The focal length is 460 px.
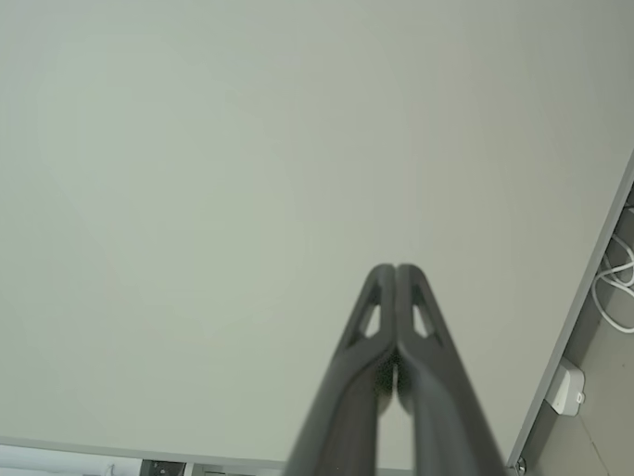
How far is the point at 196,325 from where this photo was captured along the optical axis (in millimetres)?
800

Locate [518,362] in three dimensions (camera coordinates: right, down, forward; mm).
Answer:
(371, 231, 786)

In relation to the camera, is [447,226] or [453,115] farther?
[447,226]

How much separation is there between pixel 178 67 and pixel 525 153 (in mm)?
487

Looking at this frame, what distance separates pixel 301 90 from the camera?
24.63 inches

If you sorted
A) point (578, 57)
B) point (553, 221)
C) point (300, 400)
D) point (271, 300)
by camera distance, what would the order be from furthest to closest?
point (300, 400)
point (271, 300)
point (553, 221)
point (578, 57)

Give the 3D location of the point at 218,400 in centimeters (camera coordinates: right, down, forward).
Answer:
(-17.9, 29.9, 86.9)

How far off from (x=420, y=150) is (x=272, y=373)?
473 mm

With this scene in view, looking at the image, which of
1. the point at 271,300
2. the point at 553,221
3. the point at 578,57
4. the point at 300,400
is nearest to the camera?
the point at 578,57

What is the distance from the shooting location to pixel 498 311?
0.74m

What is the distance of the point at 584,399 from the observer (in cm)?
77.8

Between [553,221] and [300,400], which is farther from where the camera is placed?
[300,400]

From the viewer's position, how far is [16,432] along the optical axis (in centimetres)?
93.6

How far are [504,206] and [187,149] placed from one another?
18.42 inches

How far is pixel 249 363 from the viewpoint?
0.83m

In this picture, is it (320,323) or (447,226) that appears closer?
(447,226)

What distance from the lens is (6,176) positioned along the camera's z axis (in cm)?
71.4

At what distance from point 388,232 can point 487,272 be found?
180 mm

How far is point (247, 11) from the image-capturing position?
0.59m

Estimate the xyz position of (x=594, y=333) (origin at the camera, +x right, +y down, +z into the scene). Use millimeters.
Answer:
(521, 181, 776)

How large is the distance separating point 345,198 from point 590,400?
0.59m

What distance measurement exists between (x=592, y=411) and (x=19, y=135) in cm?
100.8

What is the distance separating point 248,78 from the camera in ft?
2.06
